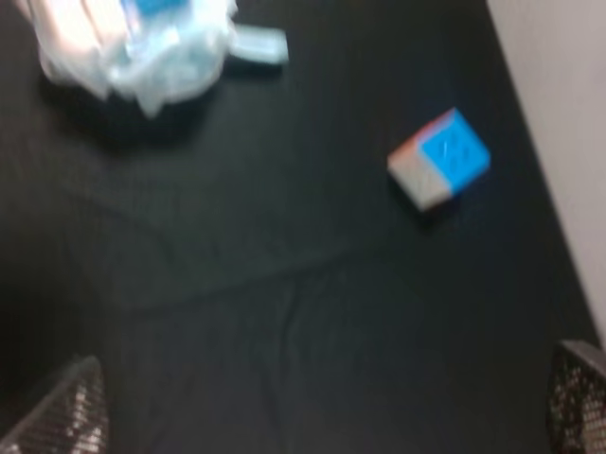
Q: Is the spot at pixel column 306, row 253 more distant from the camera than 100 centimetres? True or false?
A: False.
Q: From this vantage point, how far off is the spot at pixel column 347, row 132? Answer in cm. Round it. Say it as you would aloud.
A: Fifty-six centimetres.
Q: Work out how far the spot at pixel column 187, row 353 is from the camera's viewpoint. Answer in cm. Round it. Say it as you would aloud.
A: Forty-five centimetres.
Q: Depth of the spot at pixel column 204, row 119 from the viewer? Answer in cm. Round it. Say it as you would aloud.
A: Fifty-one centimetres.
